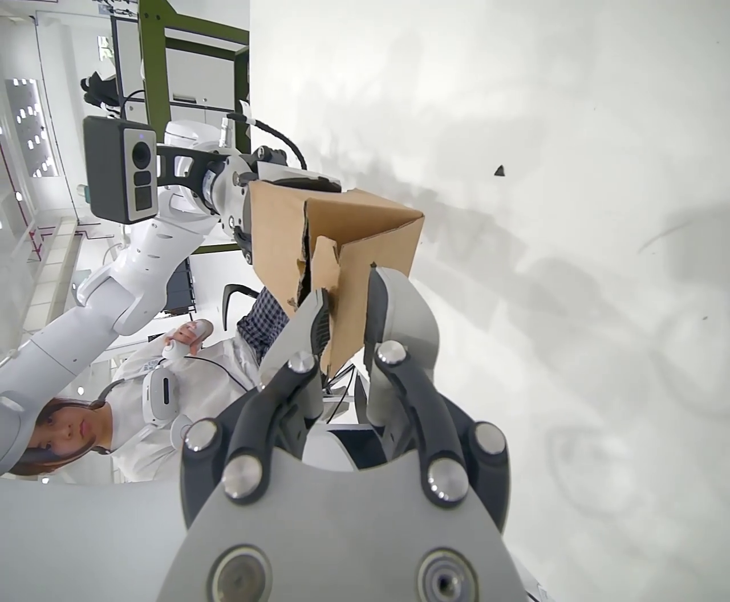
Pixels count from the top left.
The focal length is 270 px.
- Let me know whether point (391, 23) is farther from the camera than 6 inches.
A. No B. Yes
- B
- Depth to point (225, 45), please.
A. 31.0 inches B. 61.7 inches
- A
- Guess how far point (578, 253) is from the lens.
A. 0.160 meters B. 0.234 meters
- A
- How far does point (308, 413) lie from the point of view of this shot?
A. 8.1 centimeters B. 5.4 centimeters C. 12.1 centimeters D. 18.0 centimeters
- A
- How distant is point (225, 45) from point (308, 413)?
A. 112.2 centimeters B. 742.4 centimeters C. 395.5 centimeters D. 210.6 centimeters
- A
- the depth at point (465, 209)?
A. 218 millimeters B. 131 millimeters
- A
